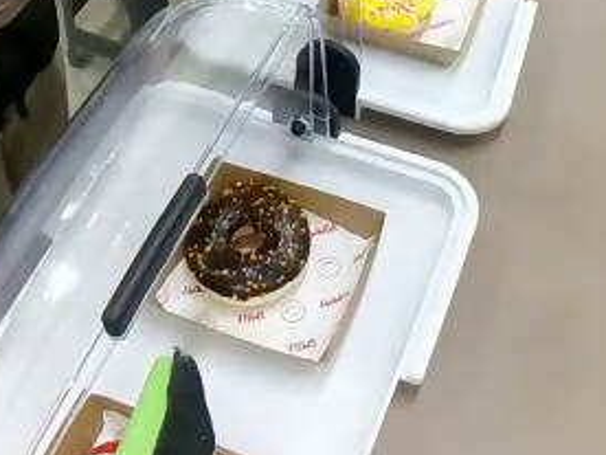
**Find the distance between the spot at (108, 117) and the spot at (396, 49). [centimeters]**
25.8 centimeters.

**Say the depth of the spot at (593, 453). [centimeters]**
52.0 centimeters.

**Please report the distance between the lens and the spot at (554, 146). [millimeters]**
657 millimeters.

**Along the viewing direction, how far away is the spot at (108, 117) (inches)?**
25.3 inches.

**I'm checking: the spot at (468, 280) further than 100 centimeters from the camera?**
No.

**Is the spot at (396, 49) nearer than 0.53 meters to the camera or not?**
No.

